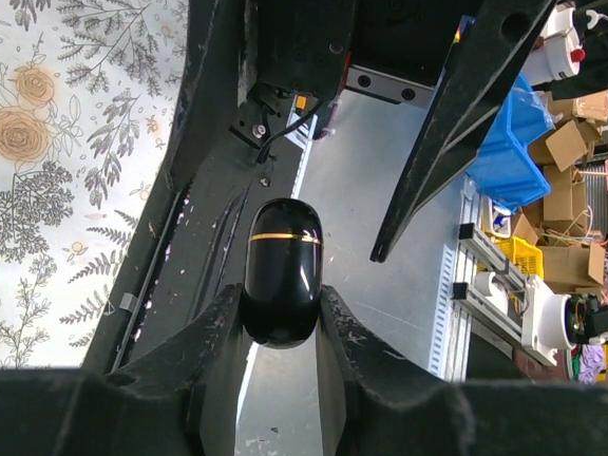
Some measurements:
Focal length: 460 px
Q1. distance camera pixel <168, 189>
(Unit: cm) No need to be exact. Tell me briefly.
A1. The depth of pixel <168, 189> is 41 cm.

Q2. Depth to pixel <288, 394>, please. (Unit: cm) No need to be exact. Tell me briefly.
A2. Pixel <288, 394> lies at roughly 48 cm from the camera.

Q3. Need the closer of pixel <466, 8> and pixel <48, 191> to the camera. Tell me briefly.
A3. Of pixel <466, 8> and pixel <48, 191>, the one in front from the camera's view is pixel <466, 8>.

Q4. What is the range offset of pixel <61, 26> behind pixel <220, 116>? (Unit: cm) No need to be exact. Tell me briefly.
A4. Taking pixel <220, 116> as the reference, pixel <61, 26> is farther away by 18 cm.

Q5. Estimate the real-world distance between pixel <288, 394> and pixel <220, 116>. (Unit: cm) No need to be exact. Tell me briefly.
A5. The 3D distance between pixel <288, 394> and pixel <220, 116> comes to 37 cm.

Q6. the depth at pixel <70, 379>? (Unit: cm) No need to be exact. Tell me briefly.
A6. From the lens, pixel <70, 379> is about 3 cm away.

